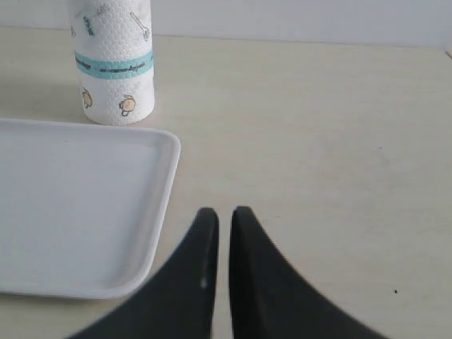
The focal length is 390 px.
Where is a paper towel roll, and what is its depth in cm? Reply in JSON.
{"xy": [111, 42], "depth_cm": 39.3}
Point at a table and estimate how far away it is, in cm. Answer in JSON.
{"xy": [334, 130], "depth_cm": 46.0}
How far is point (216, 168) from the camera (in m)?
0.396
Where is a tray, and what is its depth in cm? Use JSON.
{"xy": [54, 203], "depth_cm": 34.7}
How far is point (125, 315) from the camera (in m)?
0.064
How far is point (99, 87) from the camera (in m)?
0.420
